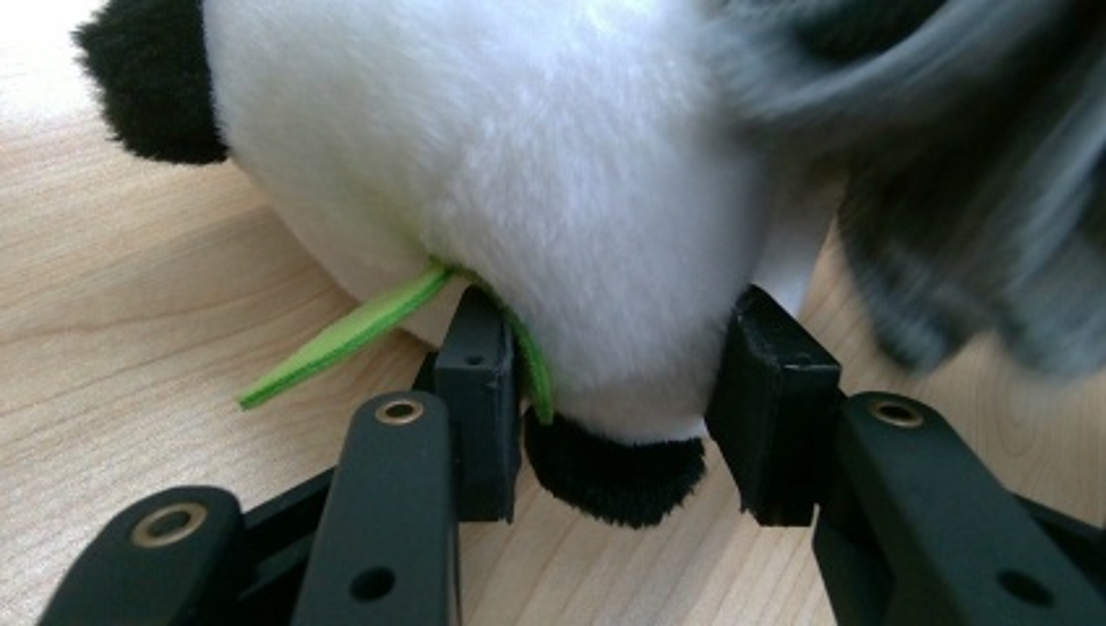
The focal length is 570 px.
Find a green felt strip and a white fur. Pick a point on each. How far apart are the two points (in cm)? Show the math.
Green felt strip: pixel (379, 316), depth: about 8.7 cm
White fur: pixel (494, 136), depth: about 8.6 cm
Gap in the image plane: about 3.3 cm
Depth gap = 8.7 - 8.6 = 0.1 cm
Straight-line distance = sqrt(gap in the image plane^2 + depth gap^2) = sqrt(3.3^2 + 0.1^2) = 3.3 cm
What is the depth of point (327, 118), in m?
0.094
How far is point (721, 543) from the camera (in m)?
0.155
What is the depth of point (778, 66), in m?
0.085
